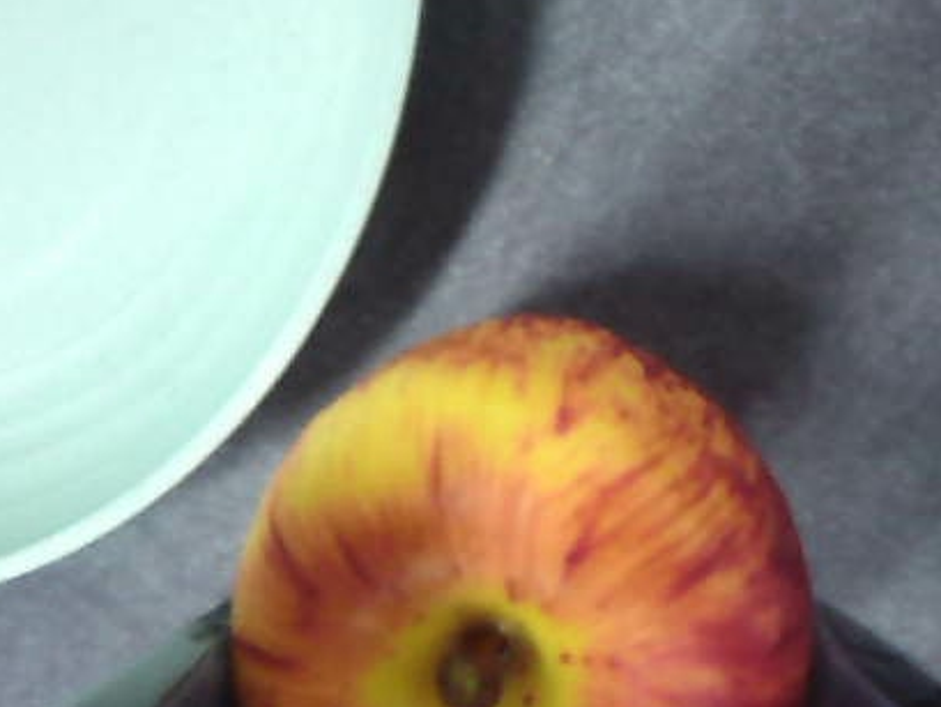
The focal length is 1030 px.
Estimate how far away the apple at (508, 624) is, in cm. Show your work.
Physical span ≈ 6.1 cm
Edge pixels: (233, 628), (810, 621)
Apparent span = √((810 − 233)² + (628 − 621)²) = 577 px
Depth = focal length × physical span / apparent span = 1030 × 6.1 / 577 = 10.9 cm
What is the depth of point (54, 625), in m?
0.185
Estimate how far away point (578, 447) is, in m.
0.102
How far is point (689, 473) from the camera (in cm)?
10.3
